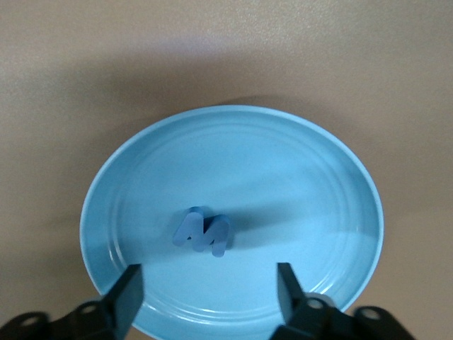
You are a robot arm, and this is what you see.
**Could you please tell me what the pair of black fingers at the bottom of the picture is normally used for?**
They are normally used for gripping and picking up objects.

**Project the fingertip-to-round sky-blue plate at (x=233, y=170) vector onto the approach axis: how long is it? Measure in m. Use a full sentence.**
The fingertips would draw level with the round sky-blue plate at (x=233, y=170) after a forward move of 0.020m.

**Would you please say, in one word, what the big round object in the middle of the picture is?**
Plate

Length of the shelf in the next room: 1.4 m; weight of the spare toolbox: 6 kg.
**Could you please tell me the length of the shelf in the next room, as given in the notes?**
The shelf in the next room is 1.4 m long.

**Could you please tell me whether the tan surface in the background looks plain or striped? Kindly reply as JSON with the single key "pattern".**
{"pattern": "plain"}

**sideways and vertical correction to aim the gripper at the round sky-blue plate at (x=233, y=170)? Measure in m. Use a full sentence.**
Getting the TCP in line with the round sky-blue plate at (x=233, y=170) takes 0.015m to the right and 0.058m up.

